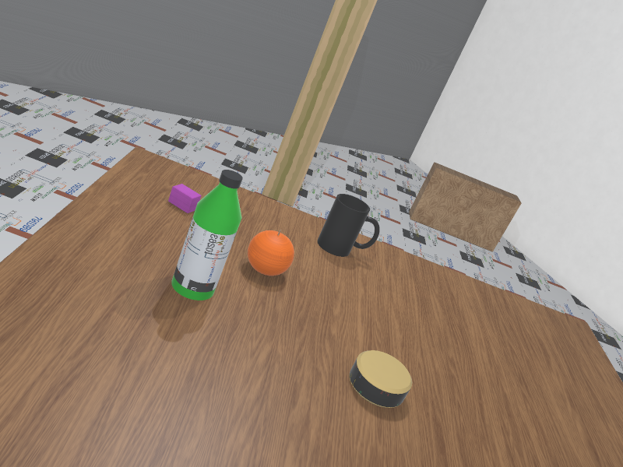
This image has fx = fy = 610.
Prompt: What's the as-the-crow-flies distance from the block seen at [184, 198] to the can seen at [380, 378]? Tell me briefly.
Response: Roughly 495 millimeters in a straight line.

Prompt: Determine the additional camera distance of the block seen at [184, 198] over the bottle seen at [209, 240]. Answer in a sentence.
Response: The gap is 256 millimeters.

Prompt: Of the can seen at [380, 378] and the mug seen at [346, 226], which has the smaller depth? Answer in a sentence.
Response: The can is the nearer one.

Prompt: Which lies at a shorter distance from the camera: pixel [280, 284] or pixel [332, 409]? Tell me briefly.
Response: Pixel [332, 409], I think.

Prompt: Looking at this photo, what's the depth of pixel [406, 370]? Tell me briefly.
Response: Depth: 869 millimeters.

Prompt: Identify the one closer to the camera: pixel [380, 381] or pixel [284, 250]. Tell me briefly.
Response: Going with pixel [380, 381].

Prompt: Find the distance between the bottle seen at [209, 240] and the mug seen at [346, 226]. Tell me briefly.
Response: approx 375 millimeters

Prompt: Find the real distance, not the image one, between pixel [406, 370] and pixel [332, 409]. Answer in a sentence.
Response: It comes to 135 millimeters.

